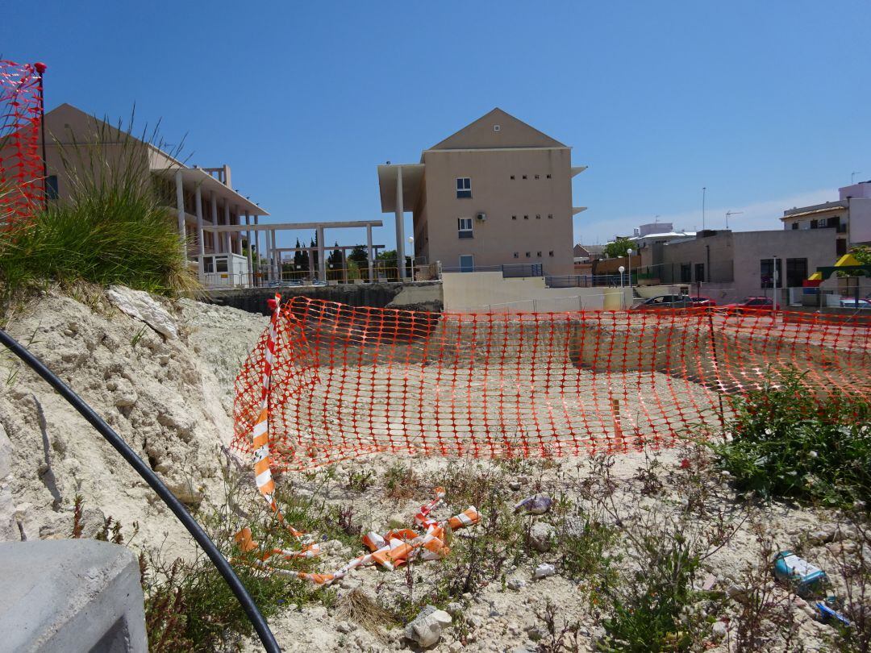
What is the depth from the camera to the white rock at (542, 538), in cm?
429.7
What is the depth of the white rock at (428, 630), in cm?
327.3
